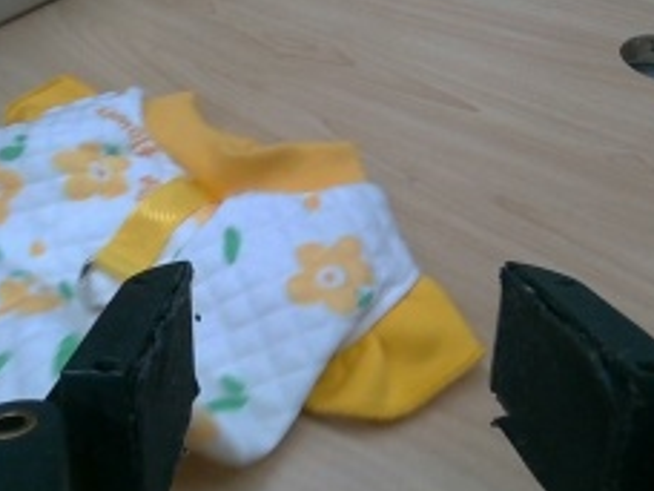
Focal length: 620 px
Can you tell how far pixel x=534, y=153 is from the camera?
0.285 meters
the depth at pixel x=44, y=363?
0.155 meters
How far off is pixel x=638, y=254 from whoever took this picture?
0.245 meters
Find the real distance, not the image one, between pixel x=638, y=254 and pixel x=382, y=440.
0.129 meters
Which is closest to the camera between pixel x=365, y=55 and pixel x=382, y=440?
pixel x=382, y=440
